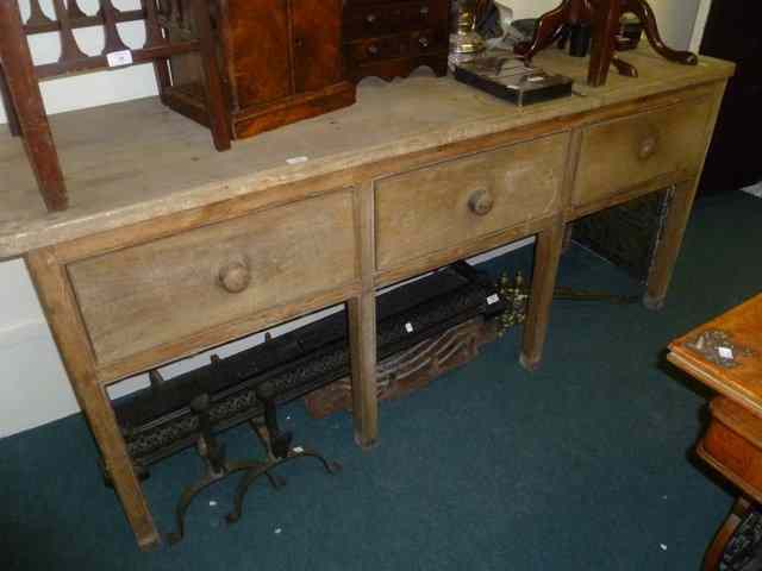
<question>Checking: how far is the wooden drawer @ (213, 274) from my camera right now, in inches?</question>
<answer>The camera is 80.3 inches from the wooden drawer @ (213, 274).</answer>
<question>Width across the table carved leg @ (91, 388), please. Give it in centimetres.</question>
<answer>Around 5.8 centimetres across.</answer>
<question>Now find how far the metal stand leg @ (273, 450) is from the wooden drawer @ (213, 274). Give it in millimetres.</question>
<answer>Just about 633 millimetres.</answer>
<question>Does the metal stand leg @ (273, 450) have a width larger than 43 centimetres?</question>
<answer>No.</answer>
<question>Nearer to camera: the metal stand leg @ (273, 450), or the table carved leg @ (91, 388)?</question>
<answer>The table carved leg, by the look of it.</answer>
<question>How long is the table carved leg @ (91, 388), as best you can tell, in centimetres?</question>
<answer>Roughly 66.2 centimetres at its longest.</answer>
